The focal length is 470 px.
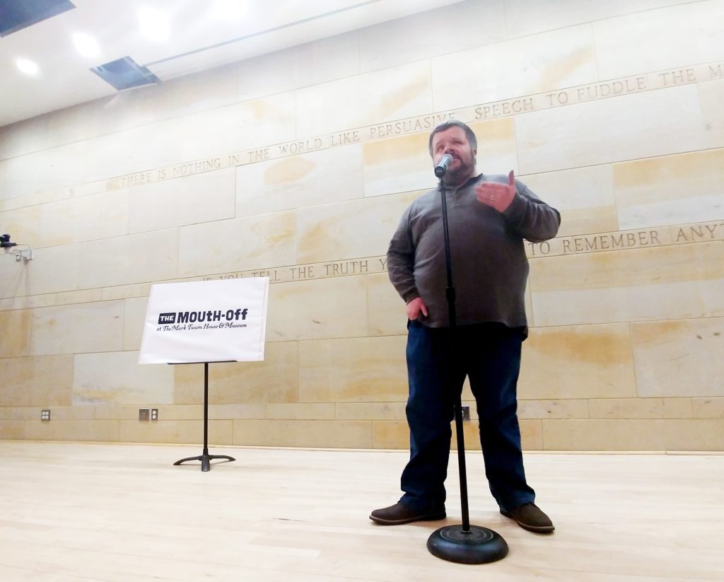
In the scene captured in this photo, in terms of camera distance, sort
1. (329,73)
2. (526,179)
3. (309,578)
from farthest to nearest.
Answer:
1. (329,73)
2. (526,179)
3. (309,578)

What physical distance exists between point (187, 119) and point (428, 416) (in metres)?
3.94

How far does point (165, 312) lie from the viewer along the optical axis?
117 inches

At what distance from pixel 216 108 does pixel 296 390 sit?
2.68 metres

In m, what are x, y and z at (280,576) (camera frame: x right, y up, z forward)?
(-0.21, -0.74, 1.21)

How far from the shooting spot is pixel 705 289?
9.65 feet

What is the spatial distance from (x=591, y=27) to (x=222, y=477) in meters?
3.88

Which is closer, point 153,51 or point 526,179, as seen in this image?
point 526,179

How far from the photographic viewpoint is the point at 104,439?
13.5 ft

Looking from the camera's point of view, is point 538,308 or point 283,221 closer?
point 538,308

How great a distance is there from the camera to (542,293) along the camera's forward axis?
3.20m

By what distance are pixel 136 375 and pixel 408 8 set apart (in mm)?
3842

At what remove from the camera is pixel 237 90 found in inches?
168

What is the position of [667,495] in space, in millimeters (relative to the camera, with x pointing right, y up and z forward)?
(1248, -834, 1907)

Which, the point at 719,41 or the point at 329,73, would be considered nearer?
the point at 719,41

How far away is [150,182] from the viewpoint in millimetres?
4402

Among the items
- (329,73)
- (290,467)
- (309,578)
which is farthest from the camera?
(329,73)

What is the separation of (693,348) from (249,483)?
2.75 meters

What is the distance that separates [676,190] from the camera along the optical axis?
307 centimetres

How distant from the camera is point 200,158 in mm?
4273

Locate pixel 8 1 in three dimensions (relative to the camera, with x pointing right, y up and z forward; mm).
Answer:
(-2786, 2282, 3680)

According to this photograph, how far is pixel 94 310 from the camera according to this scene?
4363 millimetres

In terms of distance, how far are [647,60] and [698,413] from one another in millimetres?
2388
